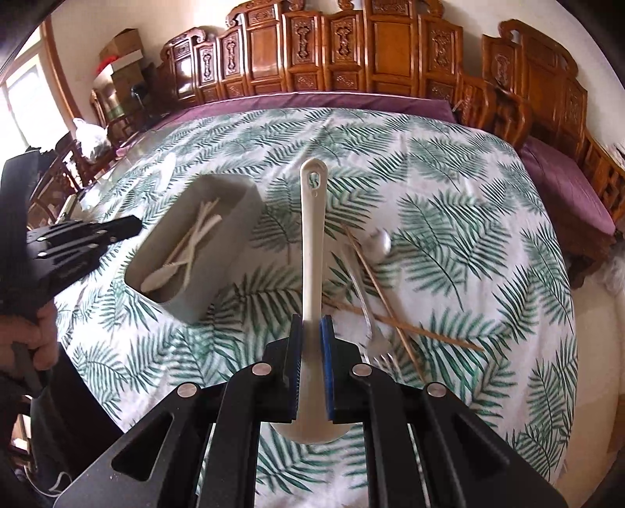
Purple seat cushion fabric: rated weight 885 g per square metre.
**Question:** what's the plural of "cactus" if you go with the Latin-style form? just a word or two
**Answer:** cacti

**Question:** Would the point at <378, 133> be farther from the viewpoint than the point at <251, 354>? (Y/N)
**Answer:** Y

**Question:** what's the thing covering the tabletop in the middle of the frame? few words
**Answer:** a leaf-print tablecloth

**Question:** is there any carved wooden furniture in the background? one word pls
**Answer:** Yes

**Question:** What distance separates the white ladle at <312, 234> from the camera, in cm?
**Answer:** About 13cm

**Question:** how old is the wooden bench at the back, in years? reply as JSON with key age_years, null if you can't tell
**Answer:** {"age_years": null}

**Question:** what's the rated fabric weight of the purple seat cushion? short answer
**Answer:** 885 g per square metre

